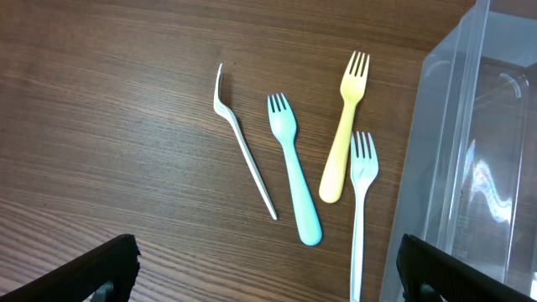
Question: Horizontally in the frame, is the container located at (466, 200) to the right or left of the hand?
Answer: Right

Question: Which way do you shift the gripper sideways to narrow the gap between it and the thin white fork located at (364, 162)?
Answer: Right

Question: In the image, should the container located at (466, 200) move up or down to reach the blue fork located at (280, 112)?
Answer: Up

Question: Is the gripper currently left of the blue fork located at (280, 112)?
Answer: Yes

Question: Toward which side of the frame must the container located at (466, 200) be moved to get to the yellow fork located at (355, 78)? Say left or right.
Answer: Left

Question: Tell me whether the blue fork located at (280, 112) needs to go down or up in the image to reach the thin white fork located at (364, 162).
Answer: Down

